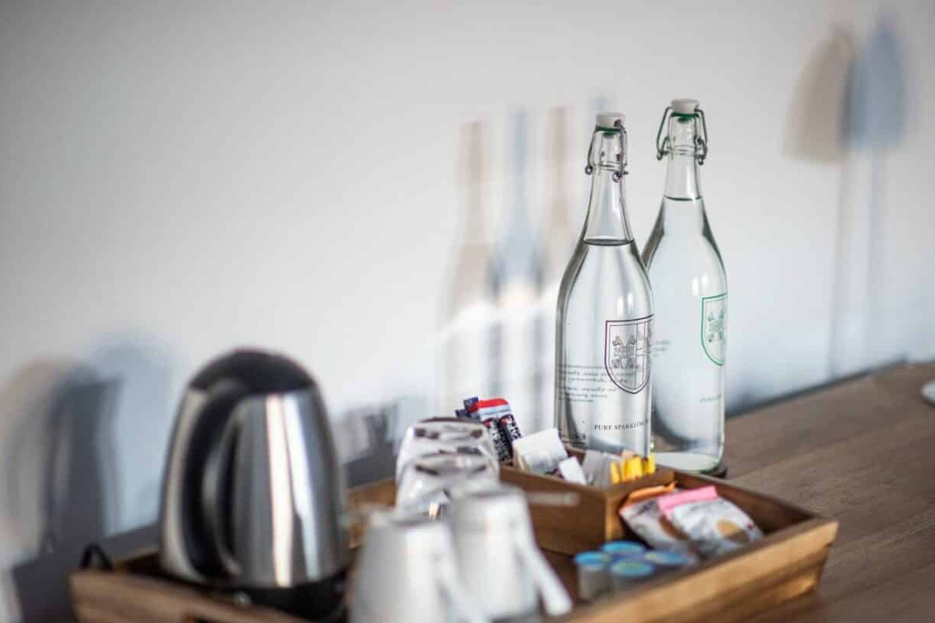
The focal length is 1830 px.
please estimate depth for the blurred bottle in background at <686, 303>
=> 1.61 m
Which one's longer overall, the electric kettle at <255, 486> or the blurred bottle in background at <686, 303>?
=> the blurred bottle in background
What's the physical length of the small snack package at <708, 520>?
=> 0.11 m
How far apart are the blurred bottle in background at <686, 303> and the small snack package at <708, 520> in real space, point to point?
=> 0.29 m
